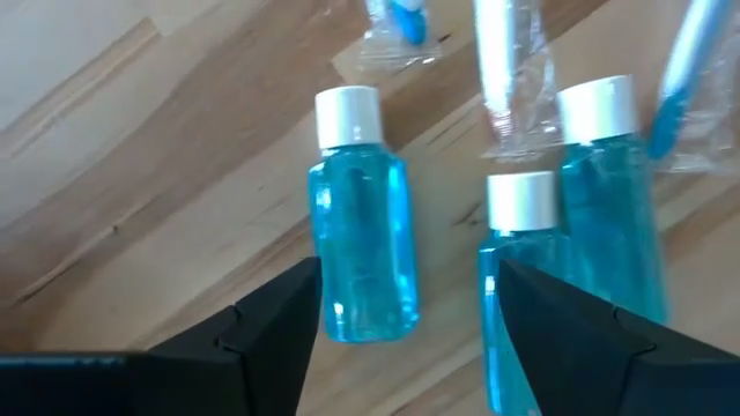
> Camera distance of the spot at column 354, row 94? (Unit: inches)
~5.4 inches.
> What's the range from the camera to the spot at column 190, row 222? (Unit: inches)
~6.1 inches.
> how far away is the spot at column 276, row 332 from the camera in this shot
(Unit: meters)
~0.072 meters.
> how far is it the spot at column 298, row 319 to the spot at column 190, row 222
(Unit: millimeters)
~95 millimeters.
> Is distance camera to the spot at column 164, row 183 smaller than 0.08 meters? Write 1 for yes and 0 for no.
0
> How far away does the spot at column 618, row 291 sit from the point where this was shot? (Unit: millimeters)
~131 millimeters.
